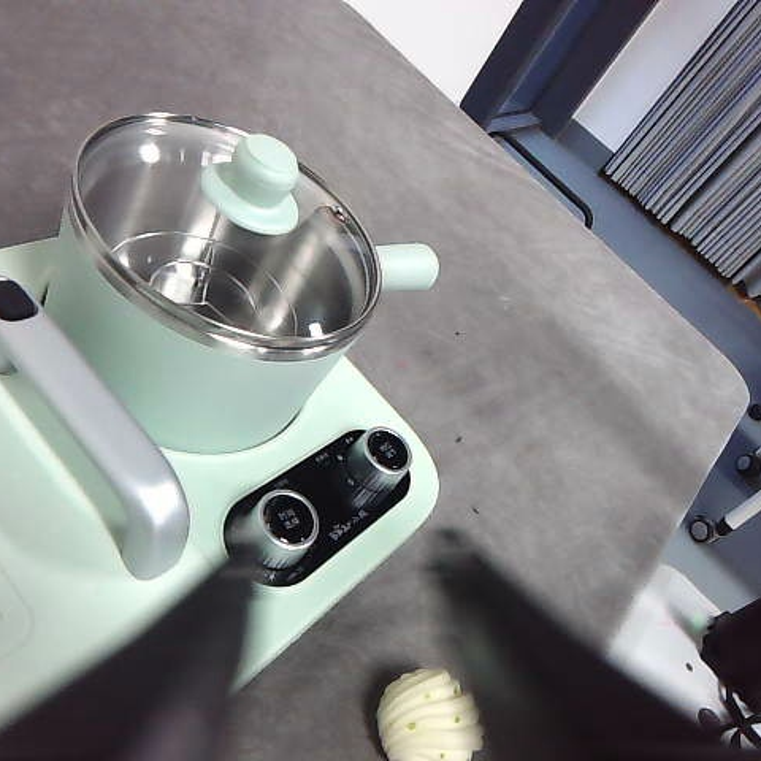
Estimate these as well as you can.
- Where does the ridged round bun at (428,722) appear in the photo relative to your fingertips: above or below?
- In the photo, the ridged round bun at (428,722) is below the fingertips.
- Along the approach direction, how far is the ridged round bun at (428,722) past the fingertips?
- 174 mm along the approach axis.
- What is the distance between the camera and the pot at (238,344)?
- The depth is 310 mm.
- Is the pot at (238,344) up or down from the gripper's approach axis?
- Go down.
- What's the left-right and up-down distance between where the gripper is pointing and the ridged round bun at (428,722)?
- Translate 38 mm right and 216 mm down.
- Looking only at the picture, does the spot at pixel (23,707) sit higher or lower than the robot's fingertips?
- The spot at pixel (23,707) is lower in the picture.
